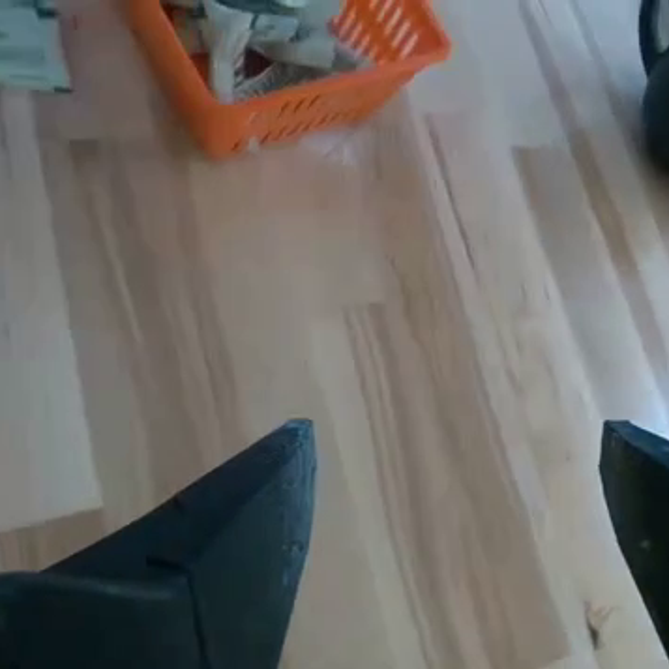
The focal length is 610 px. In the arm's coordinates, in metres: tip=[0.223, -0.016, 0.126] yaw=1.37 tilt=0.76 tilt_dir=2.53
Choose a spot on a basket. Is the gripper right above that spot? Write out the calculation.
Basket: at (392, 30)
Spot straight below the gripper: (302, 495)
Gap right in the image ≈ 0.025 m
Gap up in the image ≈ 0.208 m
Image right, in the arm's axes = (cos(yaw), sin(yaw)) = (cos(1.37), sin(1.37)) = (0.199, 0.980)
Image up, in the arm's axes = (-sin(yaw), cos(yaw)) = (-0.980, 0.199)
Move = gap right × image right + gap up × image up = 0.025 × (0.199, 0.980) + 0.208 × (-0.980, 0.199) = (-0.199, 0.066) m
Goal = tip + move = (0.223, -0.016) + (-0.199, 0.066) = (0.024, 0.050) m
Distance to move = √((-0.199)² + 0.066²) = 0.210 m
Lined up (within 0.02 m)? 0.210 ≥ 0.02, so no
